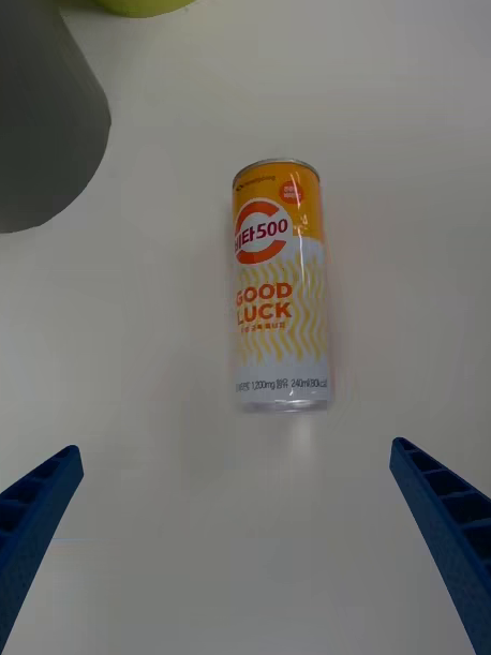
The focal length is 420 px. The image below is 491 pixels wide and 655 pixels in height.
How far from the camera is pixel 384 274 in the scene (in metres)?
0.246

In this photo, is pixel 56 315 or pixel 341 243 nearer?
pixel 341 243

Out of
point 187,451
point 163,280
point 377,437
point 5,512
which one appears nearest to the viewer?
point 5,512

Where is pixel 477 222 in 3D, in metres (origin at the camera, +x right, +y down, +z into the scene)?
(0.130, -0.059, 0.238)

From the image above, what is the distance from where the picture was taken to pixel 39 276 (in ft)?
1.007

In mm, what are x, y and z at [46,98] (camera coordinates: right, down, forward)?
(-119, -137, 251)

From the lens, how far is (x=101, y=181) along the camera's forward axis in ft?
1.027

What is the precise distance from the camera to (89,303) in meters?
0.292

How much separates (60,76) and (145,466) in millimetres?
245

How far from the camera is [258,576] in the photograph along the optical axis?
0.227 m

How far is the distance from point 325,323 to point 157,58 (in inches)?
10.21

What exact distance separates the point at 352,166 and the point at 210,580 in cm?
26.1

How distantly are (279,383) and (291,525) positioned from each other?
0.288 ft

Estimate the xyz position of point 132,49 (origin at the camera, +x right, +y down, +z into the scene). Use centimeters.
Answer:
(-9.0, -22.0, 33.4)

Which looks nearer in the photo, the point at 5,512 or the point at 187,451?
the point at 5,512

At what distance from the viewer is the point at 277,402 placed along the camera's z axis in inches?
7.93

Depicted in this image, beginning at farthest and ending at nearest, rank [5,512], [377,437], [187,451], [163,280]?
[163,280]
[187,451]
[377,437]
[5,512]

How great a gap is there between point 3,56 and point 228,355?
0.199 meters

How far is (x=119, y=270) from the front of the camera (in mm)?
293

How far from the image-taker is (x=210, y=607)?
229 millimetres

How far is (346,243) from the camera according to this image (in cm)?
25.7

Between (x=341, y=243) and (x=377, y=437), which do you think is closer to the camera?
(x=377, y=437)

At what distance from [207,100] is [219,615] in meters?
0.334
